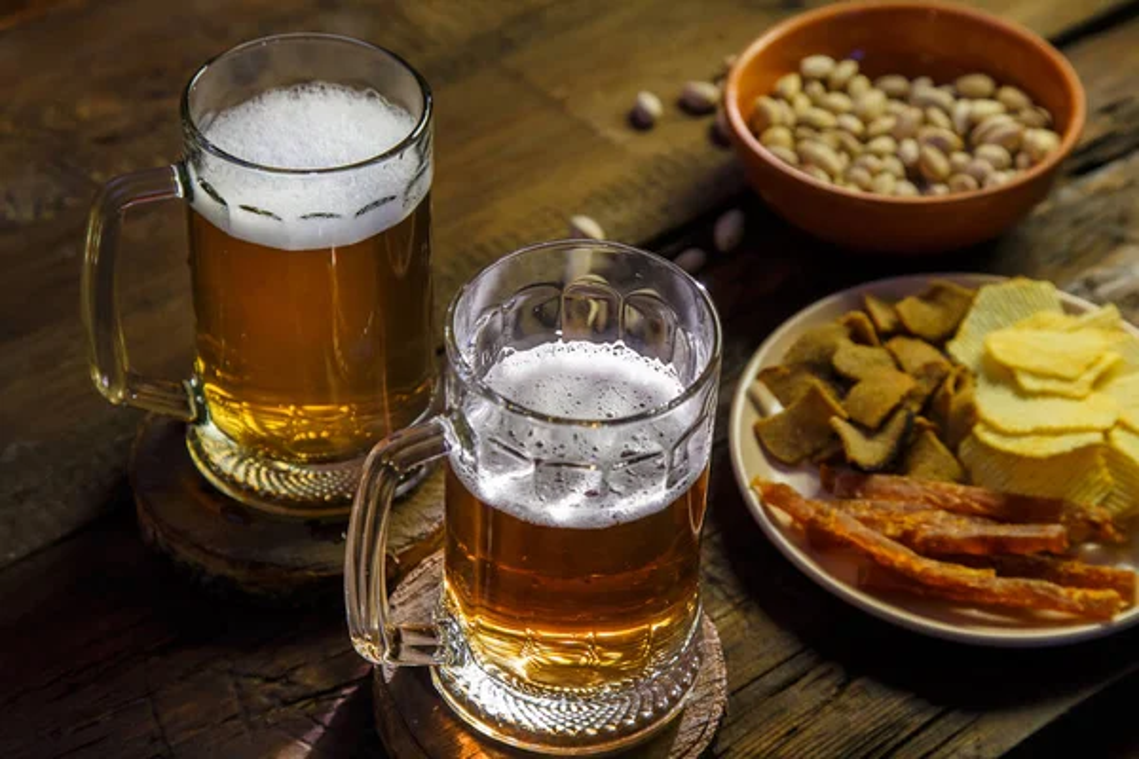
Query: What's the distance to the glass rim located at (566, 420) from the camera position?
Result: 690 mm
Query: Could you check if the fried bacon slice located at (934, 568) is closer to the camera than 560 mm? Yes or no?
Result: no
Query: what is distance between the surface at (1073, 433) and the glass rim located at (566, 420)
Result: 256 mm
